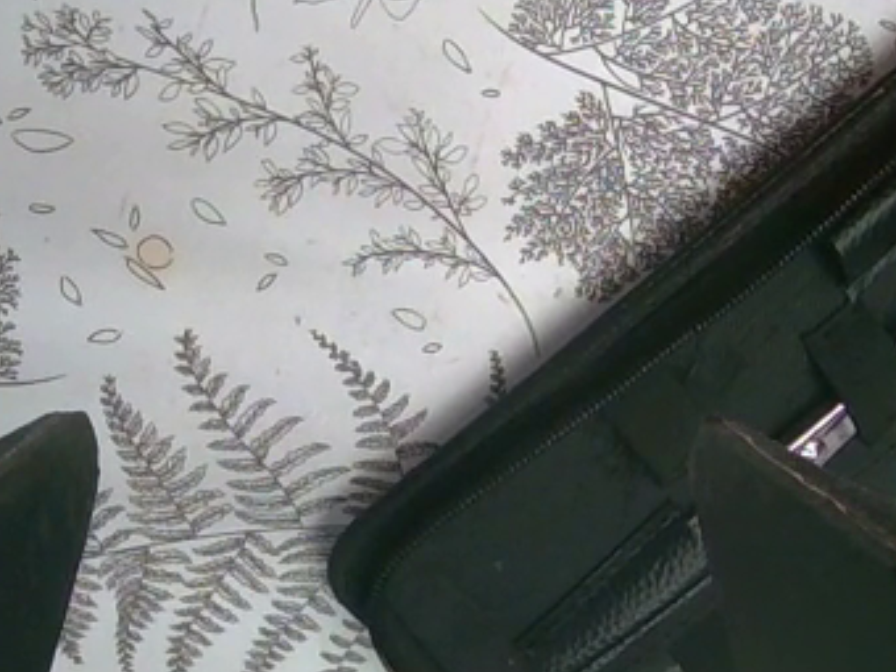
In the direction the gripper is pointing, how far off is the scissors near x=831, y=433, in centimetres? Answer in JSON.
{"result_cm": 6.2}
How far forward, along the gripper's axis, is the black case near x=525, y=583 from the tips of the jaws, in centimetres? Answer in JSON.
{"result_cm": 3.2}
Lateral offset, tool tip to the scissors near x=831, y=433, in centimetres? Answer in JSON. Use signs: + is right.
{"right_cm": 10.8}
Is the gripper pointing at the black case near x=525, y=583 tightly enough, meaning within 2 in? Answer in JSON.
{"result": false}
